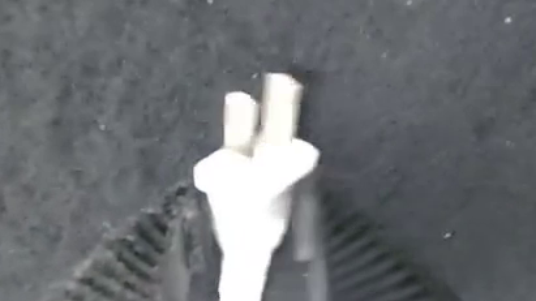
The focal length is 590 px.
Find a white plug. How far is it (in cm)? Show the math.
Position in the image: (247, 177)
Endpoints: (194, 170), (290, 209)
Apparent size = sqrt((290 - 194)^2 + (209 - 170)^2) = 104 px
Real size ≈ 2.1 cm
Distance = focal length * real size / apparent size = 590 * 2.1 / 104 = 11.9 cm
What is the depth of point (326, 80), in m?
0.118
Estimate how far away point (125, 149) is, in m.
0.121
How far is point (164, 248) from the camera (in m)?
0.102
